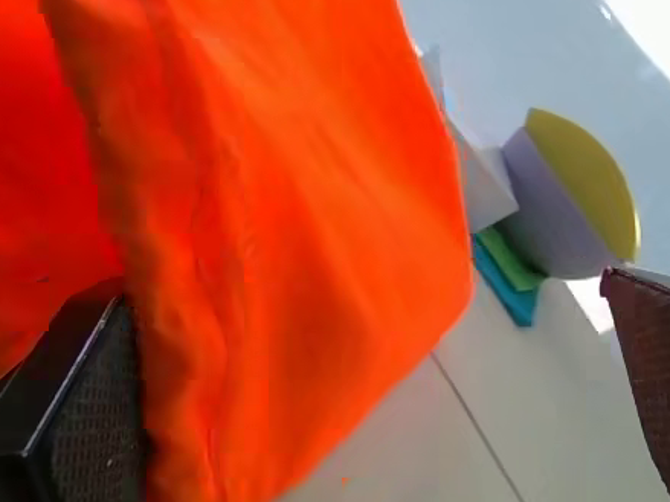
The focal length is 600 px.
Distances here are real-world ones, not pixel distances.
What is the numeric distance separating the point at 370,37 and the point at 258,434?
6.14 inches

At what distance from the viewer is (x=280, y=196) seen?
117 millimetres

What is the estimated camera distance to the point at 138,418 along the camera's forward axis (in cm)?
7.5

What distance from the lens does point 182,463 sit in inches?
2.98

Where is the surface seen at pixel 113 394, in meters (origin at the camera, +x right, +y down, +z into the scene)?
(-0.025, 0.017, 0.069)

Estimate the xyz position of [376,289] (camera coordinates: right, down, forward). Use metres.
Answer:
(0.010, 0.009, 0.140)

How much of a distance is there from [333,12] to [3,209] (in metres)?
0.137

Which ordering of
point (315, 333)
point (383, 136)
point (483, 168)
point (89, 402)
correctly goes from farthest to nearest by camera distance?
point (483, 168) → point (383, 136) → point (315, 333) → point (89, 402)

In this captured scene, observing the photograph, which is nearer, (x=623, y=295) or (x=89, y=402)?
(x=89, y=402)

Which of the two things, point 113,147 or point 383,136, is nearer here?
point 113,147

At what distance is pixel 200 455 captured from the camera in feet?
0.258

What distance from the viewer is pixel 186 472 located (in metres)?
0.076

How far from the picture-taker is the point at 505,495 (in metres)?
0.211

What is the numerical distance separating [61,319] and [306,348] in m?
0.052

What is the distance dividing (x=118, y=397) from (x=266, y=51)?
0.114 meters

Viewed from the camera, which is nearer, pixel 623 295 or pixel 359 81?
pixel 623 295

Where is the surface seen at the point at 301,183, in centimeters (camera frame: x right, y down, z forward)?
(-0.7, -1.4, 12.9)

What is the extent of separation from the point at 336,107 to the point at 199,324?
0.366ft

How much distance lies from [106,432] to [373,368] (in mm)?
75

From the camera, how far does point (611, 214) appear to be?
41.1 centimetres

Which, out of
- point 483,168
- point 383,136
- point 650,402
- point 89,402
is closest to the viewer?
point 89,402

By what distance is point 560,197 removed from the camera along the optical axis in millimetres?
396

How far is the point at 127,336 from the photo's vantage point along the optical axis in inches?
2.86
